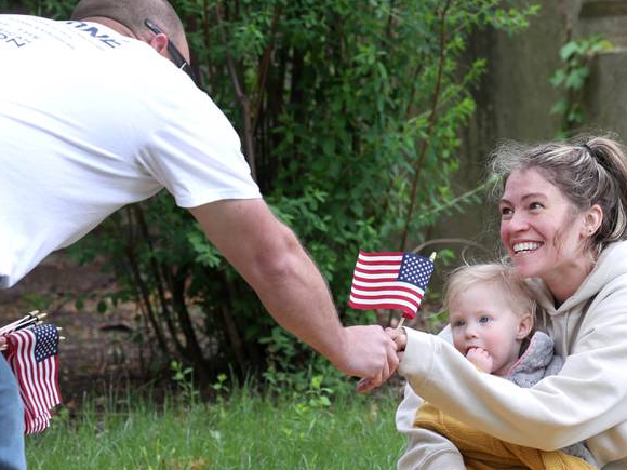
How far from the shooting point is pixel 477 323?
6379 mm

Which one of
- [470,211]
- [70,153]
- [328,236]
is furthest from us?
[470,211]

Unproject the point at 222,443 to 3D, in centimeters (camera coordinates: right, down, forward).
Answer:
(-35, 79, 944)

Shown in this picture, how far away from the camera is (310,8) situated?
11.1 metres

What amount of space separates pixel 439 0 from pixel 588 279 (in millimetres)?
5042

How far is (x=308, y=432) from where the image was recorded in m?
9.59

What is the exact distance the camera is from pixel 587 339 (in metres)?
6.05

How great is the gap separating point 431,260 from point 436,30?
17.0 feet

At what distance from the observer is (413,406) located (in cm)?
667

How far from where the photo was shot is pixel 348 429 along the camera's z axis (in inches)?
389

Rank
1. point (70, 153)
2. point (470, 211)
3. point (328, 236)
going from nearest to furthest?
point (70, 153) → point (328, 236) → point (470, 211)

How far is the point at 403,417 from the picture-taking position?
6.68m

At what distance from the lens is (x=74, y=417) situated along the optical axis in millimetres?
11581

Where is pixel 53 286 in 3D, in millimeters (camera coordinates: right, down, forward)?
(-1717, 343, 16391)

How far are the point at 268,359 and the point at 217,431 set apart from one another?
2.04 meters

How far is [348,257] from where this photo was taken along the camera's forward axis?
38.1 ft

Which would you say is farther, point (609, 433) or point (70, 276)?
point (70, 276)

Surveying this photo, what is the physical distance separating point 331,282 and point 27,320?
4.92 meters

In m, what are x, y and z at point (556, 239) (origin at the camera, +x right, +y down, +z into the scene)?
(0.62, 0.01, 6.31)

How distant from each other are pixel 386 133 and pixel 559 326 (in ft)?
16.9

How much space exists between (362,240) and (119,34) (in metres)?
5.56

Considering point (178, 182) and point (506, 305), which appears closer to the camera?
point (178, 182)

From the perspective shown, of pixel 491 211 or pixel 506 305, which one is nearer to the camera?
pixel 506 305
